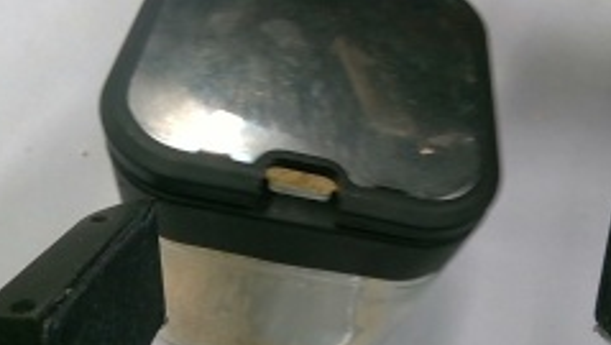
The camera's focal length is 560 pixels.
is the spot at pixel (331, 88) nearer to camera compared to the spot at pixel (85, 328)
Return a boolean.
False
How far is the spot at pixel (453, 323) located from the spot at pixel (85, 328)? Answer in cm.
Around 13.5 centimetres.
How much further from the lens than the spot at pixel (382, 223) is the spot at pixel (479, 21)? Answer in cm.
Around 3.4 centimetres.
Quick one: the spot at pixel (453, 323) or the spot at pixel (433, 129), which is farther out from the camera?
The spot at pixel (453, 323).
